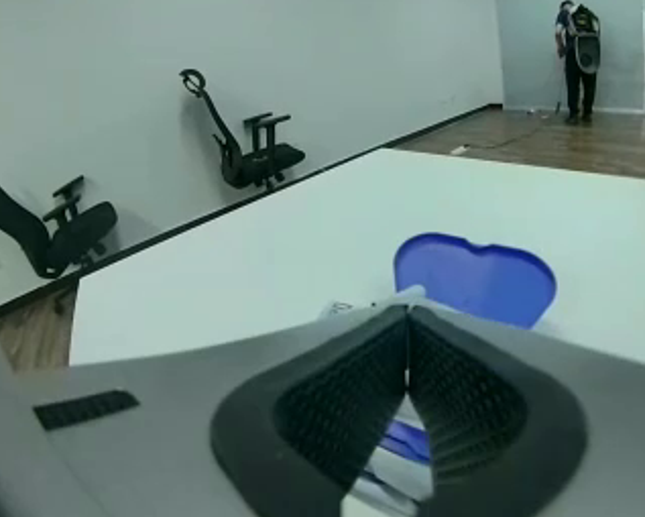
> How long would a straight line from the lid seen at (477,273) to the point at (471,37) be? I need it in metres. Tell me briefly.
The estimated distance from the point at (471,37) to the lid seen at (477,273) is 4.417 metres.
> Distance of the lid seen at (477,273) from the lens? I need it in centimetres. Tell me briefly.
From where the picture was taken, the lid seen at (477,273) is about 18.6 centimetres away.
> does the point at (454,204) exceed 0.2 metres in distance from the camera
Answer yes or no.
yes
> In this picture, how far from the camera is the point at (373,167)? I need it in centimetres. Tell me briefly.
The distance from the camera to the point at (373,167) is 54.3 centimetres.
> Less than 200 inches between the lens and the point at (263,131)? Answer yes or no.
yes
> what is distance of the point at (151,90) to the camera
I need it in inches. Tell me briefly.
The distance from the camera to the point at (151,90) is 75.1 inches.
